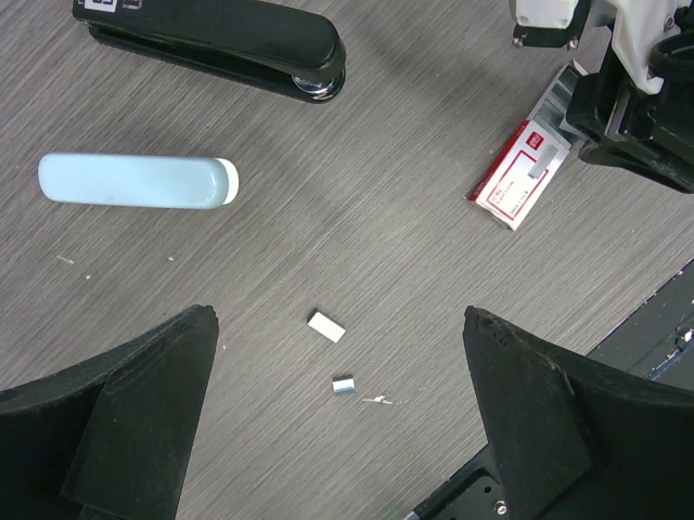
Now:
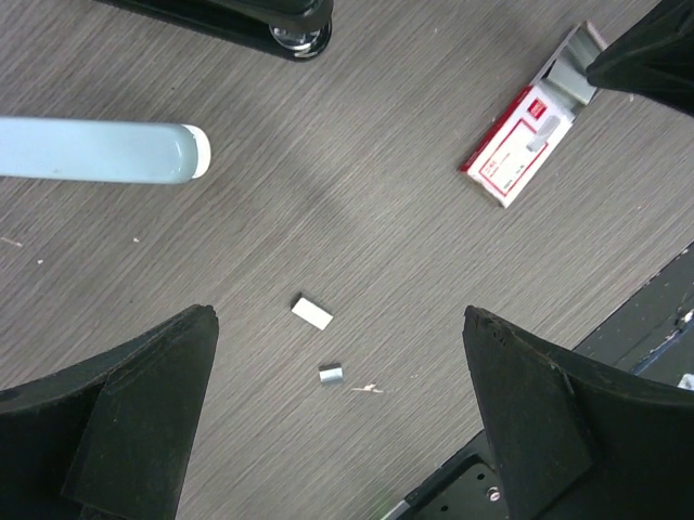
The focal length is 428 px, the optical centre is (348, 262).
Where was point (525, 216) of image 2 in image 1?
[523, 238]
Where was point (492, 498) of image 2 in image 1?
[500, 512]
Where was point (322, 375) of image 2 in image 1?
[335, 386]
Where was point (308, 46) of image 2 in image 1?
[325, 90]
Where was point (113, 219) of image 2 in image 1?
[152, 240]
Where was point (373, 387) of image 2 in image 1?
[383, 398]
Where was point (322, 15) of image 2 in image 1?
[337, 66]
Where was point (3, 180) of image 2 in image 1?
[62, 206]
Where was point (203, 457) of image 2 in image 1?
[224, 462]
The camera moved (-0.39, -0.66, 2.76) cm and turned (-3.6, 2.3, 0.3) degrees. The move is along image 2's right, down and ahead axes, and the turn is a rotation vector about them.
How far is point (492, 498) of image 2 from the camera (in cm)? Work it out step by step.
Match in image 1: (500, 512)
Lens distortion: small
Corrected for the turn = (500, 512) rotated by (3.6, -2.3, -0.3) degrees = (477, 474)
Disparity in y = 474 − 498 = -24 px
Pixels from centre = 474 − 262 = 212 px
Depth = (focal length × move down − pixels from centre × move ahead) ÷ disparity = (428 × (-0.66) − 212 × 2.76) ÷ (-24) = (-282.48 − 585.12) ÷ (-24) = -867.6 ÷ (-24) = 36.1 cm
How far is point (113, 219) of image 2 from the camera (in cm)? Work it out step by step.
Match in image 1: (152, 240)
Lens distortion: small
Corrected for the turn = (152, 240) rotated by (3.6, -2.3, -0.3) degrees = (130, 213)
Disparity in x = 130 − 113 = 17 px
Pixels from centre = 130 − 348 = -218 px
Depth = (focal length × move right − pixels from centre × move ahead) ÷ disparity = (428 × (-0.39) − (-218) × 2.76) ÷ 17 = (-166.92 − (-601.68)) ÷ 17 = 434.76 ÷ 17 = 25.6 cm
